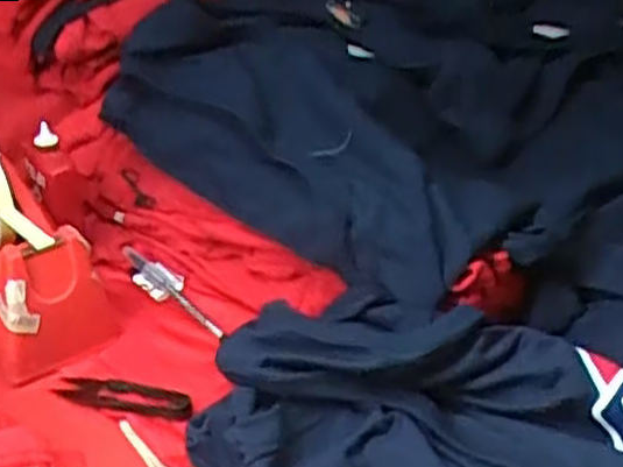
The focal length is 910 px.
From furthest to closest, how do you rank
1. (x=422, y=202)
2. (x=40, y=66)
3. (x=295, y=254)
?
(x=40, y=66) > (x=295, y=254) > (x=422, y=202)

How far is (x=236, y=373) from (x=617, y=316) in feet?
0.806

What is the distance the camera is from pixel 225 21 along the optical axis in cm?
65.8

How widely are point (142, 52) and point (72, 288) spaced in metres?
0.190

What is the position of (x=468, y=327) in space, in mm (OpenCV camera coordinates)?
(91, 55, 533)

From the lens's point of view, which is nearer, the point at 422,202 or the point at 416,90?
the point at 422,202

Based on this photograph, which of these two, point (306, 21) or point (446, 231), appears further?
point (306, 21)

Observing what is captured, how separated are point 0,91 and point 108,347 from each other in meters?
0.259

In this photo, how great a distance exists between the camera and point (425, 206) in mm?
529

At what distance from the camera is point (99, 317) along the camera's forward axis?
0.588 metres

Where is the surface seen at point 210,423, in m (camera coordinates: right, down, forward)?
(-0.057, 0.107, 0.513)

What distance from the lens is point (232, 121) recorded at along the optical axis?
0.624 m

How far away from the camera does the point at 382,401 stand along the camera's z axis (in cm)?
51.6

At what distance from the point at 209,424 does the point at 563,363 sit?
20.3 centimetres

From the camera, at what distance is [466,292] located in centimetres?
55.3

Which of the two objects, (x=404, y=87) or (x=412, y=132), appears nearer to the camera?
(x=404, y=87)

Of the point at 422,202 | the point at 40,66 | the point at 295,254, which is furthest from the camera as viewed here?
the point at 40,66

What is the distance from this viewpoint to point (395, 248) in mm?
543

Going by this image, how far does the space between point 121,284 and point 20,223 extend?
0.102 metres

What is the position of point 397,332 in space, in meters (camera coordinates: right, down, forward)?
(0.050, 0.057, 0.529)

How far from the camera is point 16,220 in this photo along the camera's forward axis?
23.14 inches

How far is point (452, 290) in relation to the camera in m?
0.548

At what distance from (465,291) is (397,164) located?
0.087 m
